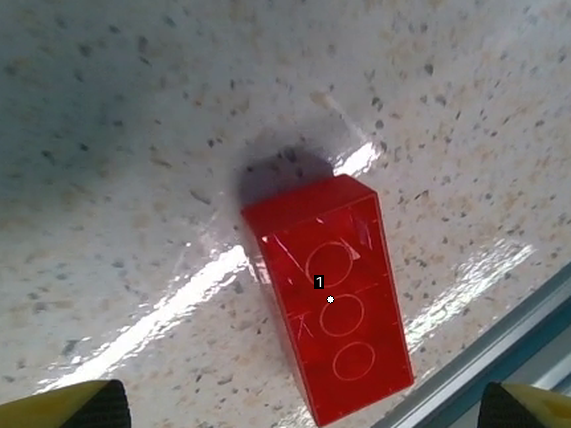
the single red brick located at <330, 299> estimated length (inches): 2.7
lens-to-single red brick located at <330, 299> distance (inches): 5.3
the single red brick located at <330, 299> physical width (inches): 1.2
